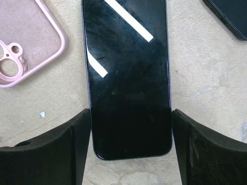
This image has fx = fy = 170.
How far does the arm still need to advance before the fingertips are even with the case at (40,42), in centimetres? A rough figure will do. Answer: around 5 centimetres
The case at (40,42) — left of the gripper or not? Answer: yes
